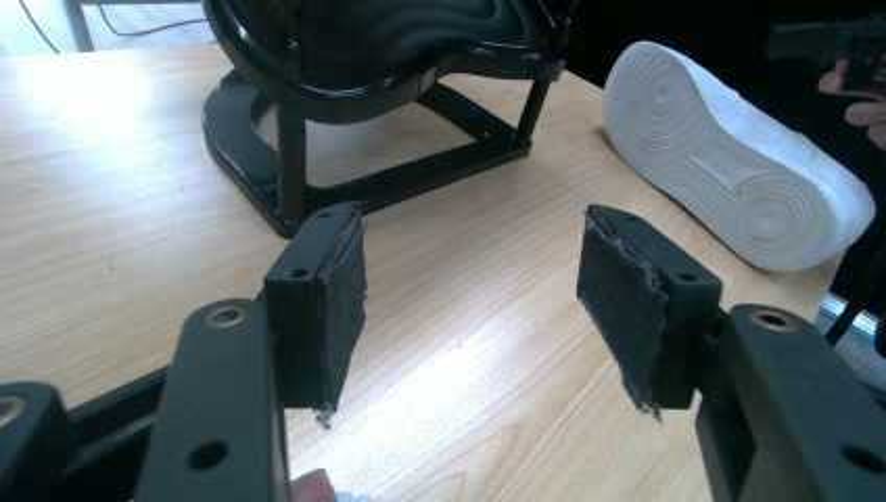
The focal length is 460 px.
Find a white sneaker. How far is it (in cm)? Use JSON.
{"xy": [780, 201], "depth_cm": 36.1}
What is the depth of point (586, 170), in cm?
45.4
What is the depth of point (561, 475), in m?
0.219
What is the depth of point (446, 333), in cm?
26.8
